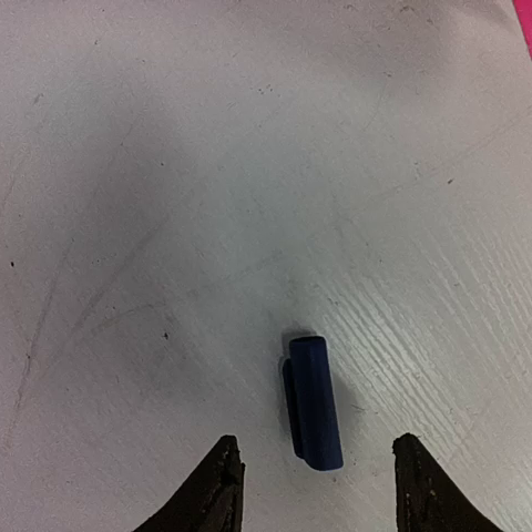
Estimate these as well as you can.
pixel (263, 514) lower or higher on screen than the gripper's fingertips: Lower
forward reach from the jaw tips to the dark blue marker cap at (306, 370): 21 millimeters
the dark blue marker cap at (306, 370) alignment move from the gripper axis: Left: 5 millimeters and up: 11 millimeters
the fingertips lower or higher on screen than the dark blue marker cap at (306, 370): Lower
